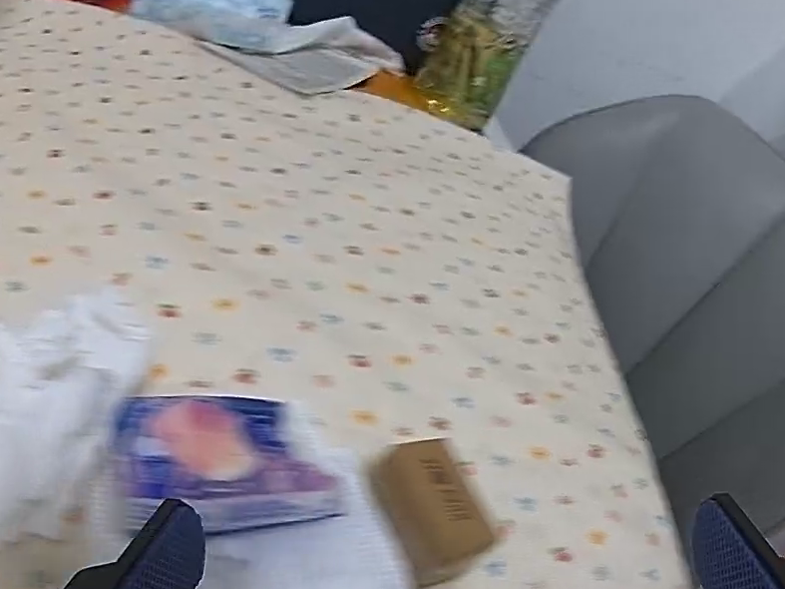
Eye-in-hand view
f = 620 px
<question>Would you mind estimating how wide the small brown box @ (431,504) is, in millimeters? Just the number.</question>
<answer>30</answer>
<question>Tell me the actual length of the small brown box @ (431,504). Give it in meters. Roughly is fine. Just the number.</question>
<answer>0.05</answer>
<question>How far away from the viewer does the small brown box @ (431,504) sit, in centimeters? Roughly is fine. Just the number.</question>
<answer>20</answer>
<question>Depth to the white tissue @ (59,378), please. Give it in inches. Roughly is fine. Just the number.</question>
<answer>7</answer>
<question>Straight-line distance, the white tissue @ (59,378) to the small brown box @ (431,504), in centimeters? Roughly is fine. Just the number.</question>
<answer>13</answer>
